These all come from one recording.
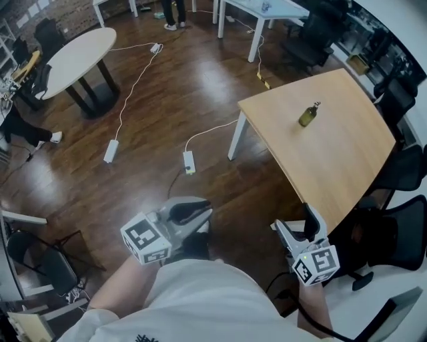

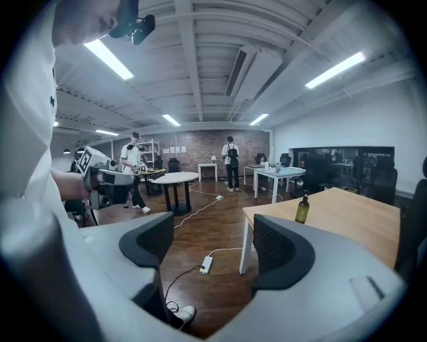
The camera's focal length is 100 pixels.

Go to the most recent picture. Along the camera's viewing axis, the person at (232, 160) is 2.7 metres out.
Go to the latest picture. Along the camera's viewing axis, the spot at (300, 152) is 2.8 metres out.
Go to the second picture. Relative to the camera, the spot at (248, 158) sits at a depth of 4.2 metres.
